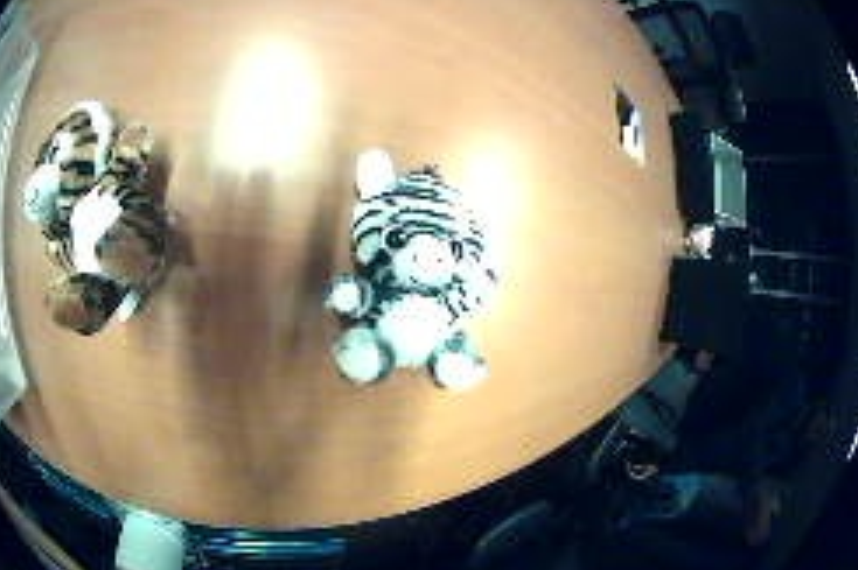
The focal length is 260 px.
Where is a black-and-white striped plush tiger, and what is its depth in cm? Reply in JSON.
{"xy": [421, 278], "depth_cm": 14.5}
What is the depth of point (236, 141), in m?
0.167
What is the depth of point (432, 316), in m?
0.182
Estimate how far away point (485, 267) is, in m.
0.216
